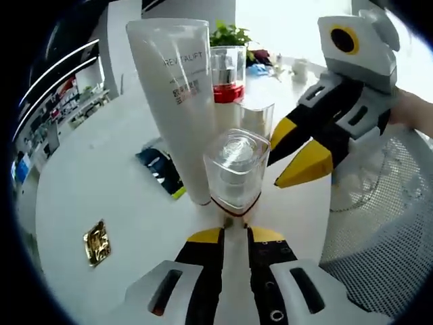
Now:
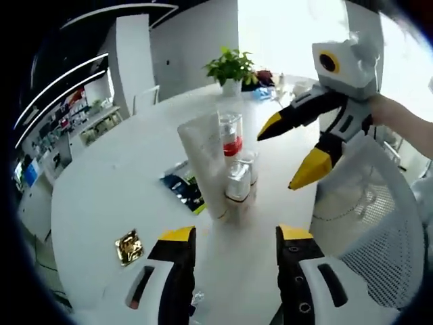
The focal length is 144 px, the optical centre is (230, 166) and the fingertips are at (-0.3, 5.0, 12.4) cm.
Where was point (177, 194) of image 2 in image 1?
[153, 172]
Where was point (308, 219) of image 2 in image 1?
[326, 206]
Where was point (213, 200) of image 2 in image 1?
[194, 180]
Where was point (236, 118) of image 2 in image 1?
[236, 49]
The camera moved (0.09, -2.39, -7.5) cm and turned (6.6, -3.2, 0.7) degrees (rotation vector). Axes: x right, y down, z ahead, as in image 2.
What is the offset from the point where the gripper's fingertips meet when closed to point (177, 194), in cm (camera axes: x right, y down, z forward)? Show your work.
Match in image 1: (153, 172)
Lens distortion: too large to triangulate
Estimated depth: about 29.1 cm
Right of the camera: about -11.5 cm
Down from the camera: about 6.0 cm
From the fingertips = (right, down, depth) - fingertips = (-11.5, 6.0, 29.1) - (-0.3, 5.0, 12.4) = (-11.2, 1.0, 16.7) cm
If I closed now, would that point be between the fingertips? no
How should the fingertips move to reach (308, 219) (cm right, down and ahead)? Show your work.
Match in image 1: (326, 206)
Lens distortion: too large to triangulate
Estimated depth: about 22.8 cm
Right of the camera: about 14.6 cm
Down from the camera: about 9.8 cm
From the fingertips = (right, down, depth) - fingertips = (14.6, 9.8, 22.8) - (-0.3, 5.0, 12.4) = (14.9, 4.8, 10.4) cm
If I closed now, would that point be between the fingertips? no
